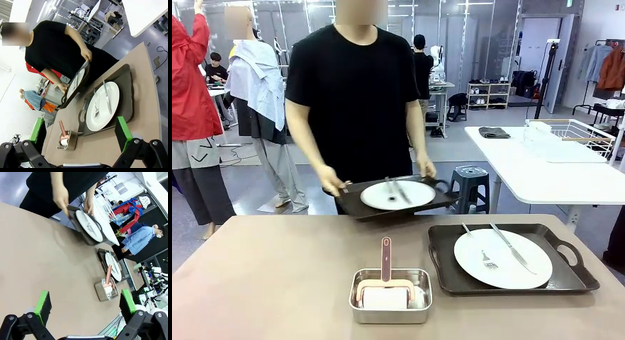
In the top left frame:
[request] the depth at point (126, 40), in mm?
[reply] 2585 millimeters
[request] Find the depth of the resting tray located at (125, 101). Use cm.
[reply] 49.6 centimeters
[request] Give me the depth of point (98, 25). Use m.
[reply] 4.381 meters
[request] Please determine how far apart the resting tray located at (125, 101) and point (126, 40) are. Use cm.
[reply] 244.8 centimeters
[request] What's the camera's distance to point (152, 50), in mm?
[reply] 1691 millimeters
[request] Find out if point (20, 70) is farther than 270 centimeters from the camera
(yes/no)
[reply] yes
